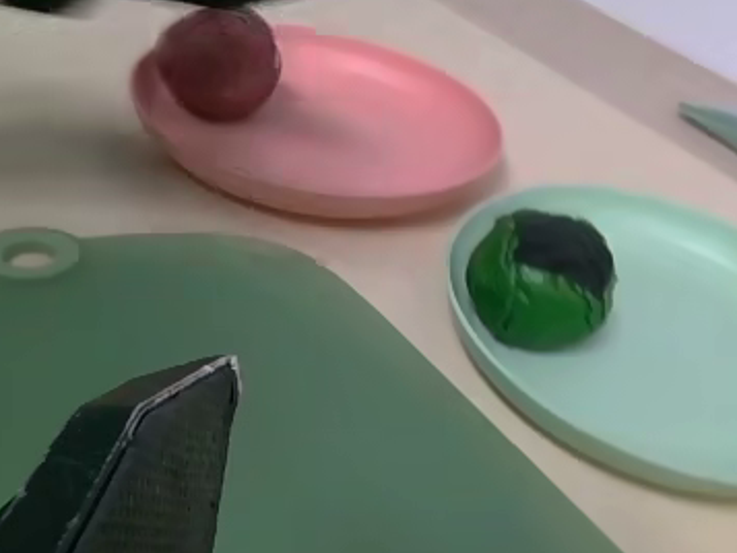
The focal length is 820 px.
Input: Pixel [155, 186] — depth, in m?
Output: 0.376m
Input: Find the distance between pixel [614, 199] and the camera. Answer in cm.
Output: 40.9cm
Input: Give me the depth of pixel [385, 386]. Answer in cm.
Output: 29.1cm
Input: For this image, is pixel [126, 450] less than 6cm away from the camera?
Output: no
